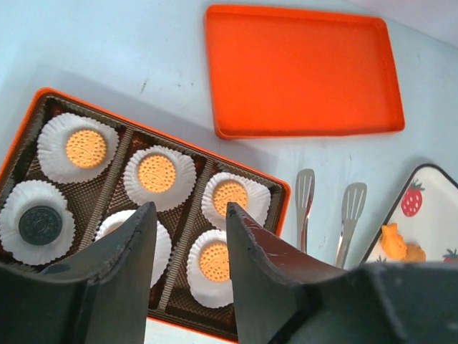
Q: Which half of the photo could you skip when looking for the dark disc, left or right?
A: Right
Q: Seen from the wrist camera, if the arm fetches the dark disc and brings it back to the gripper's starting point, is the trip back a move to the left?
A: No
